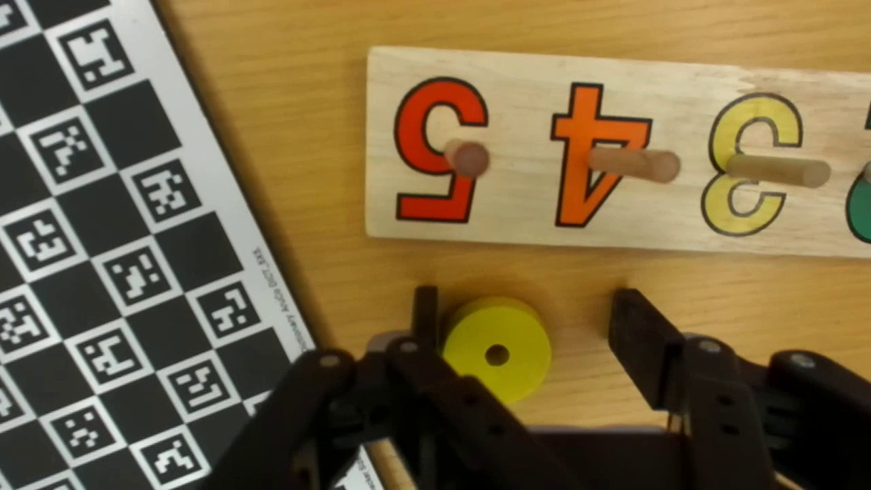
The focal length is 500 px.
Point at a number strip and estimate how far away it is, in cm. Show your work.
Pixel: (683, 128)
Edges: (614, 247), (623, 60)
Apparent size = sqrt((623 - 614)**2 + (247 - 60)**2) = 187 px
Real size ~ 5.3 cm
Distance = focal length * real size / apparent size = 500 * 5.3 / 187 = 14.2 cm
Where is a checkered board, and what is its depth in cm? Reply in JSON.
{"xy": [139, 271], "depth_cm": 15.1}
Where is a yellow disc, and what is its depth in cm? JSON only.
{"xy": [501, 371], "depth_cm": 16.3}
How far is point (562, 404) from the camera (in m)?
0.178
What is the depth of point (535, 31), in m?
0.146
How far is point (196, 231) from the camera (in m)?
0.150
